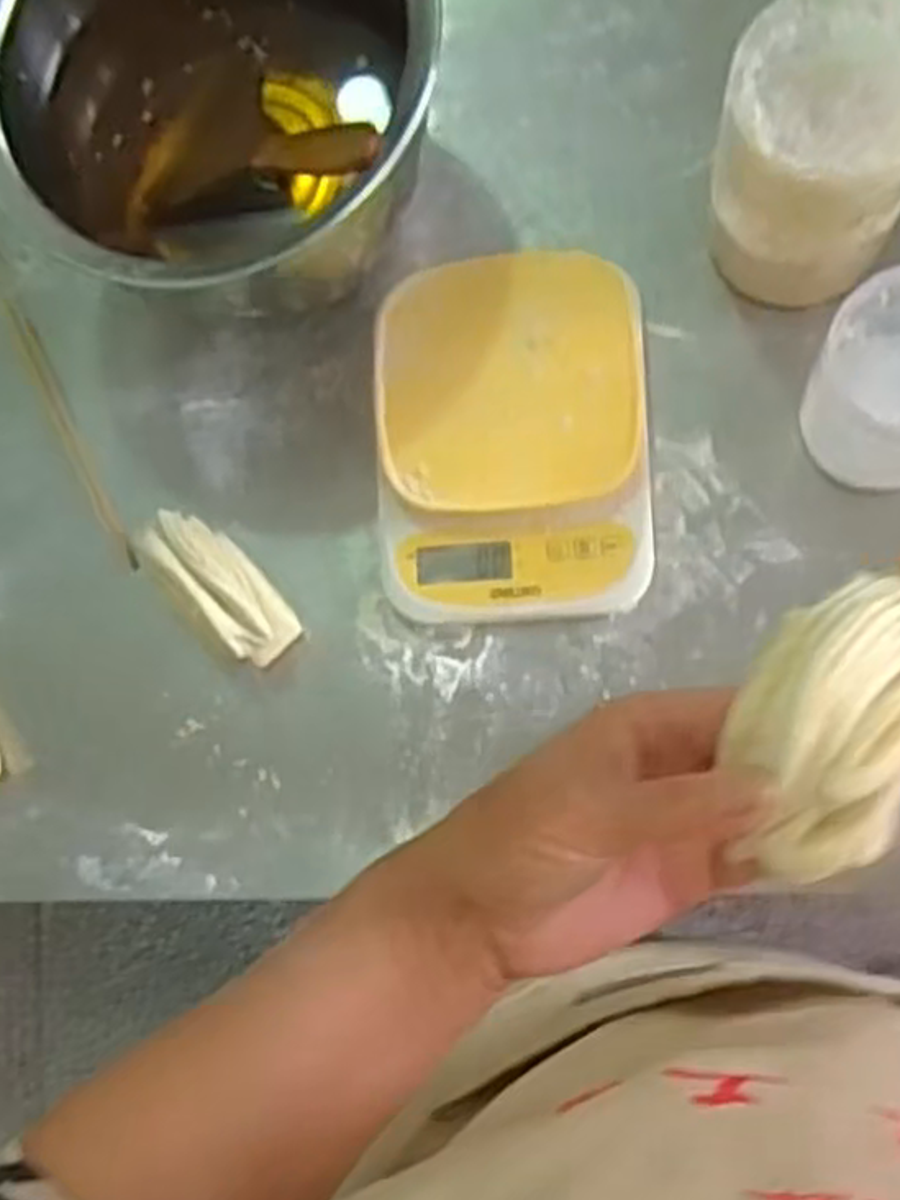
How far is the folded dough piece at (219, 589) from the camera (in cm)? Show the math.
Edges: (154, 514), (283, 658)
Actual size ≈ 10.7 cm
Size in pixels = √((283 − 154)² + (658 − 514)²) = 193 px
Focal length ≈ 1140 px
Depth = focal length × actual size / size in pixels = 1140 × 10.7 / 193 = 63.2 cm
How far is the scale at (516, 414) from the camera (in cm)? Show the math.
Edges: (518, 251), (518, 623)
Actual size ≈ 20.4 cm
Size in pixels = 623 − 251 = 372 px
Depth = focal length × actual size / size in pixels = 1140 × 20.4 / 372 = 62.5 cm
